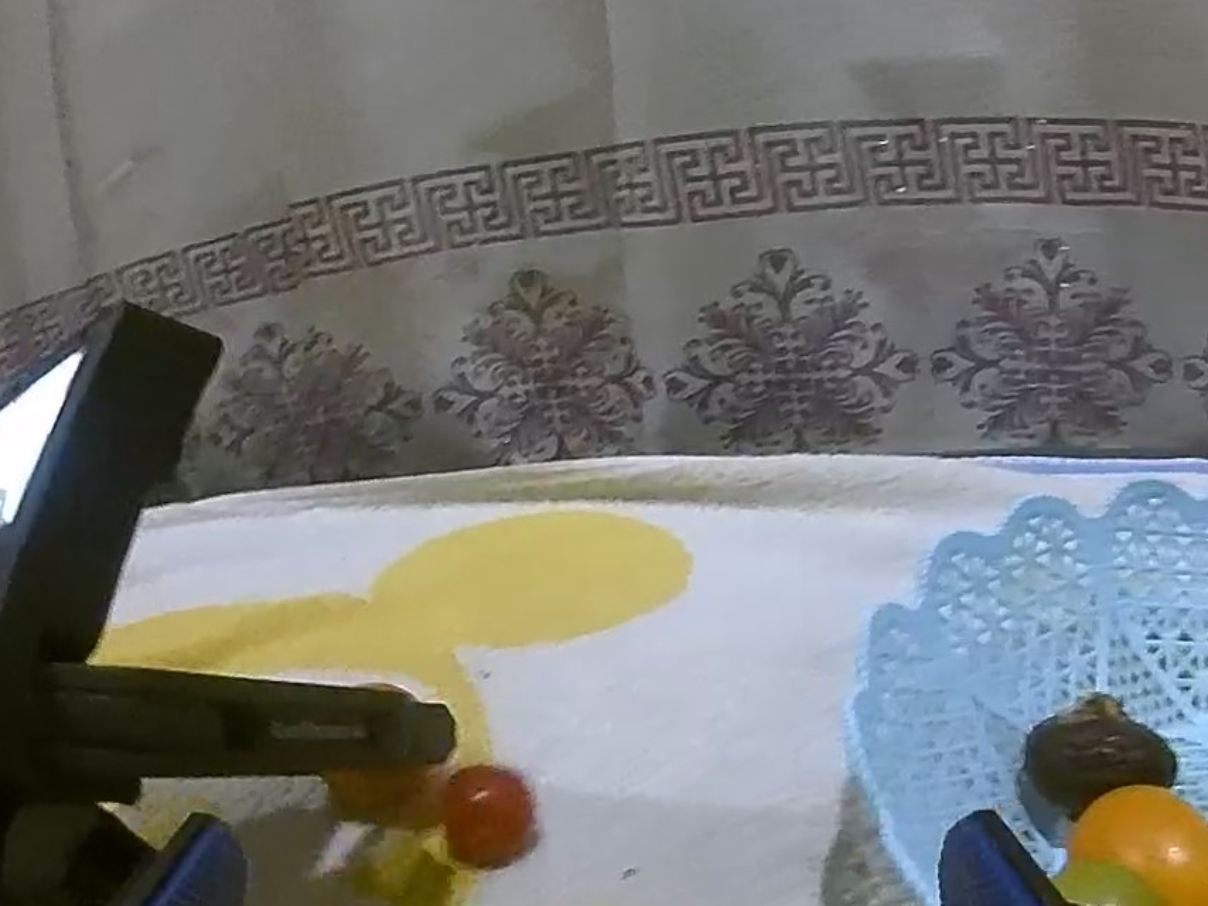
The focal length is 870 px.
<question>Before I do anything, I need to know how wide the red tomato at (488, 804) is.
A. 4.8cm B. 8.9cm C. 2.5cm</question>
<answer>C</answer>
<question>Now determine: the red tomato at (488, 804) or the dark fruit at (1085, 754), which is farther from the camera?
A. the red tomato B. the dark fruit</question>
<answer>A</answer>
